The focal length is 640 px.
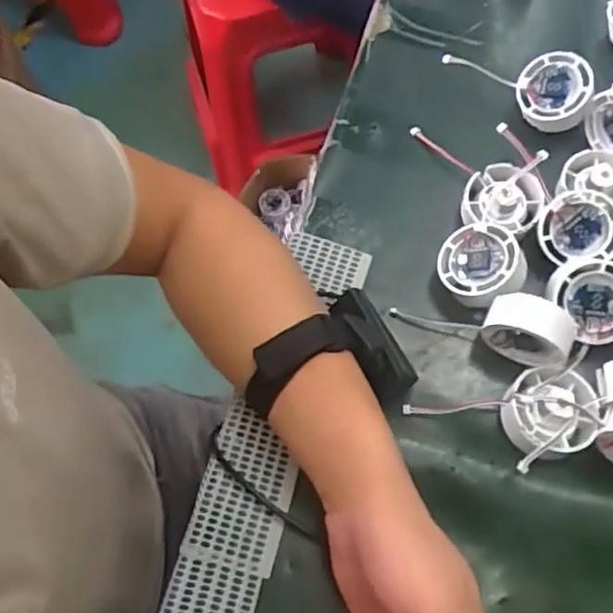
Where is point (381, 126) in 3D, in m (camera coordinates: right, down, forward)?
(0.060, -0.143, 0.498)

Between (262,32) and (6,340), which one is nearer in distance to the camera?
(6,340)

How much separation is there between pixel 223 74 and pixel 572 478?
0.947 m

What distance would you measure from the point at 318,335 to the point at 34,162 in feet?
0.563

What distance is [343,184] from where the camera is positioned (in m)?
0.481

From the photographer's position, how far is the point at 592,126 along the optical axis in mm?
470

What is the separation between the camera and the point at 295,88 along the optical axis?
1.506 metres

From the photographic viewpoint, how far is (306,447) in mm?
341

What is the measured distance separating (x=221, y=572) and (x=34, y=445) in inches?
6.02

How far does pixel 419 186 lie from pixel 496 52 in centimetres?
14.1

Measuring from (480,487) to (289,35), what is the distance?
85.8cm

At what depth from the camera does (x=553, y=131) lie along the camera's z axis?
0.489 m

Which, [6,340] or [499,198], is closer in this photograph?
[6,340]

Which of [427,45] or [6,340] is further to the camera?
[427,45]

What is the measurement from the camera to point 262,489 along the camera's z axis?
396mm

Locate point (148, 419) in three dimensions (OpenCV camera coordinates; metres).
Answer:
(-0.142, 0.101, 0.583)

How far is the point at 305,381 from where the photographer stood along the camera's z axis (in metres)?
0.352

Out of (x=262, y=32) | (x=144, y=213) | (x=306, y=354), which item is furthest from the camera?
(x=262, y=32)

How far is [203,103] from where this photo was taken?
122.5 centimetres

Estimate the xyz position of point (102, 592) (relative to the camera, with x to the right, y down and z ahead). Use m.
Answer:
(-0.112, 0.157, 0.361)

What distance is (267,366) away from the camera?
0.362 m

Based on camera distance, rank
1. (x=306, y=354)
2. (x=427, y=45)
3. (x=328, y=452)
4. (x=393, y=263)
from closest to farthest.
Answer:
(x=328, y=452) < (x=306, y=354) < (x=393, y=263) < (x=427, y=45)

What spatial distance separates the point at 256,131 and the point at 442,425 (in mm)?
906
